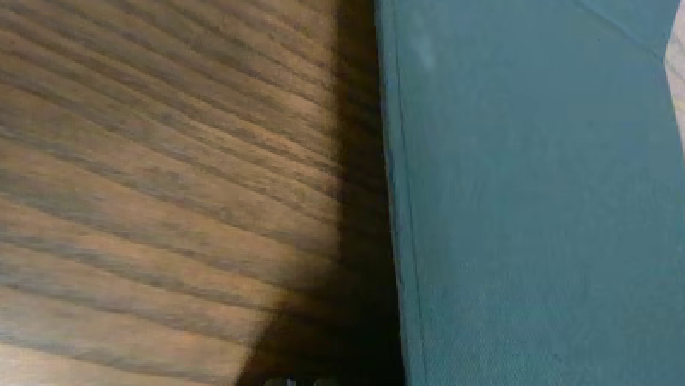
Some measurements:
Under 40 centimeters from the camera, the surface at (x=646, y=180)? Yes
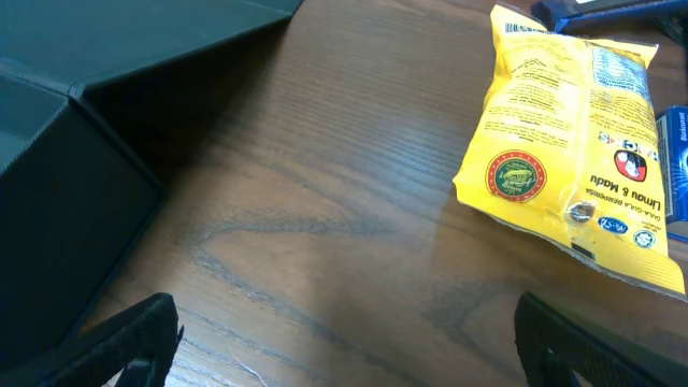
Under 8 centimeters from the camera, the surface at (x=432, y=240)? No
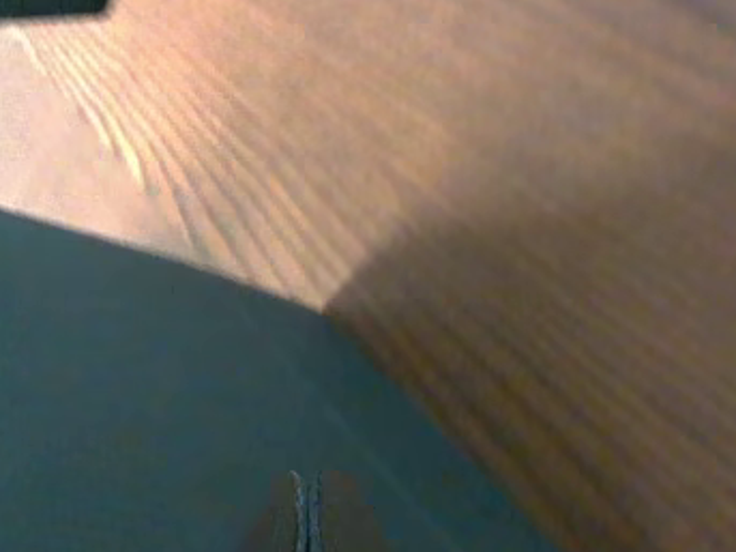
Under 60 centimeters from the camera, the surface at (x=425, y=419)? Yes
